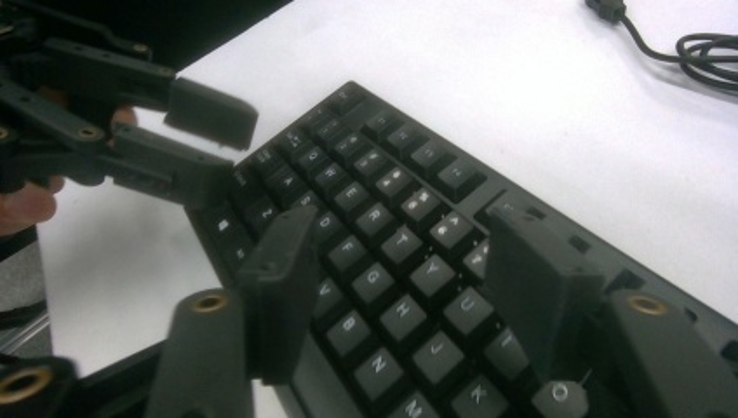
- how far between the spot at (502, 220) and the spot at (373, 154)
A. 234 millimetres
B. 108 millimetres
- B.
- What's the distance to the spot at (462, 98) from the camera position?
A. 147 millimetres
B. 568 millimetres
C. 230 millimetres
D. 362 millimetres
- C.
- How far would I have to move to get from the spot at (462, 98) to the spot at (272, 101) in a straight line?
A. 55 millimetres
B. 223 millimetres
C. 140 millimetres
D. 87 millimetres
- C.
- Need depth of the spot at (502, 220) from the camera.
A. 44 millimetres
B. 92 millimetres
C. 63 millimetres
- B.
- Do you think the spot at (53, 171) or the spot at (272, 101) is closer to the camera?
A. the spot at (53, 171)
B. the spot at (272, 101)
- A.
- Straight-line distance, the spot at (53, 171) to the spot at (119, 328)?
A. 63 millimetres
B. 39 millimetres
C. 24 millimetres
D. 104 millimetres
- D.
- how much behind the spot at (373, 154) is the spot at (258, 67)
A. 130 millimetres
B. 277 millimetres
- A.
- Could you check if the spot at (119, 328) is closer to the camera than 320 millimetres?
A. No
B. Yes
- B.
